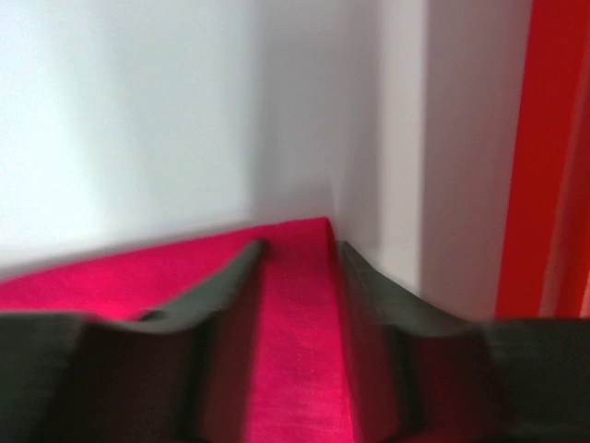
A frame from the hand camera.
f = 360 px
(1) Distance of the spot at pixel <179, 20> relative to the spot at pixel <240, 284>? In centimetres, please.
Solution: It's about 10cm.
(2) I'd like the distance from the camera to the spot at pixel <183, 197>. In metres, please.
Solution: Close to 0.15m.
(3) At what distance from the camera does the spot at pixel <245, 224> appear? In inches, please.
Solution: Close to 6in.
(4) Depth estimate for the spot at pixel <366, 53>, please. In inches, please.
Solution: Around 5in.
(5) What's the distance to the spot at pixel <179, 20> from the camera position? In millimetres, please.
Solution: Roughly 126mm.
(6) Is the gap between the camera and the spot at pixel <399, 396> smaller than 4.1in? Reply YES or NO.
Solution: YES.
